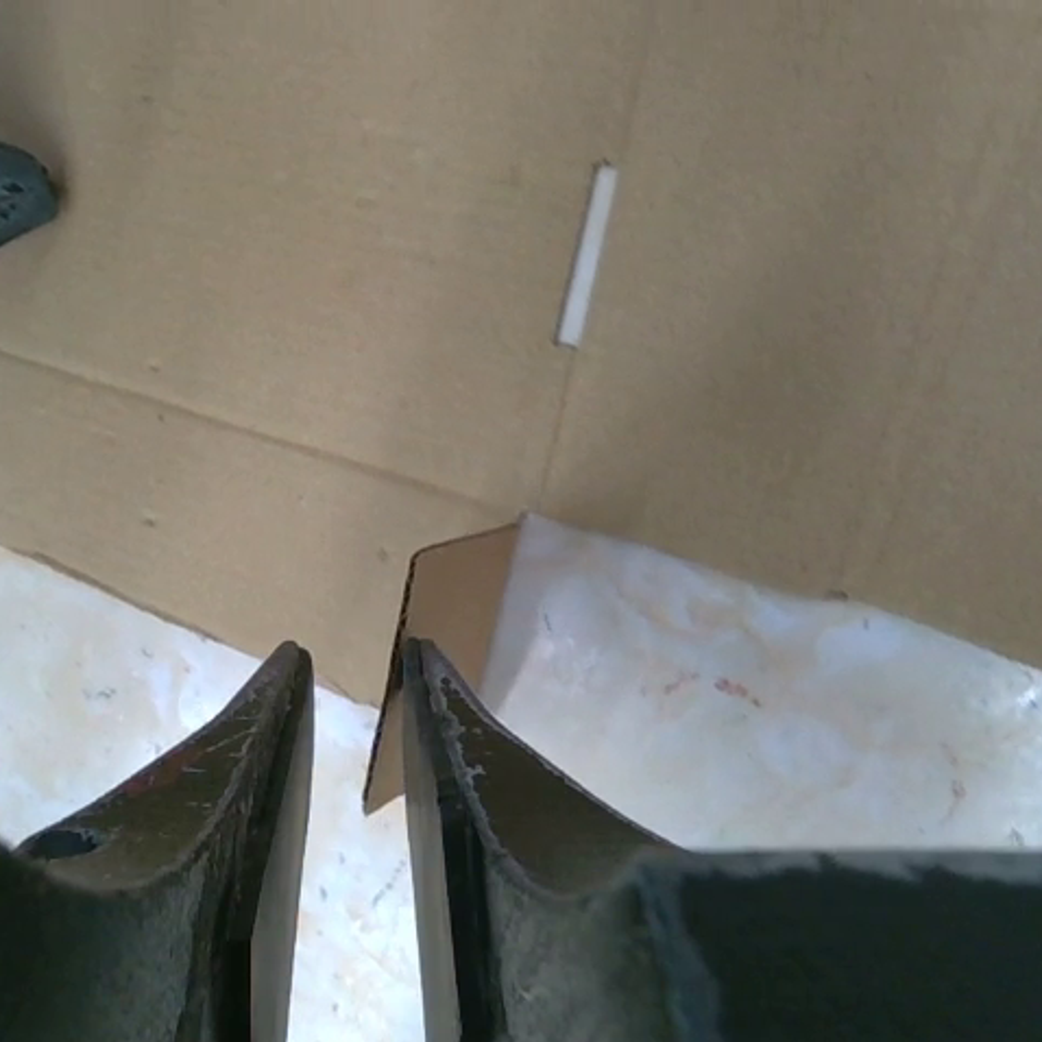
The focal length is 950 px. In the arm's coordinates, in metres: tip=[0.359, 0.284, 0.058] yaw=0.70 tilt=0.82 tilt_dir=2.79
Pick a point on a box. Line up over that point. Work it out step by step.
Box: at (923, 397)
Going straight down, the gripper lands at: (459, 601)
Gap right in the image ≈ 0.076 m
Gap up in the image ≈ 0.042 m
Image right, in the arm's axes = (cos(yaw), sin(yaw)) = (cos(0.70), sin(0.70)) = (0.765, 0.644)
Image up, in the arm's axes = (-sin(yaw), cos(yaw)) = (-0.644, 0.765)
Move = gap right × image right + gap up × image up = 0.076 × (0.765, 0.644) + 0.042 × (-0.644, 0.765) = (0.031, 0.081) m
Target = tip + move = (0.359, 0.284) + (0.031, 0.081) = (0.390, 0.365) m
Length of the move = √(0.031² + 0.081²) = 0.087 m
Lined up already (within 0.02 m)? 0.087 ≥ 0.02, so no
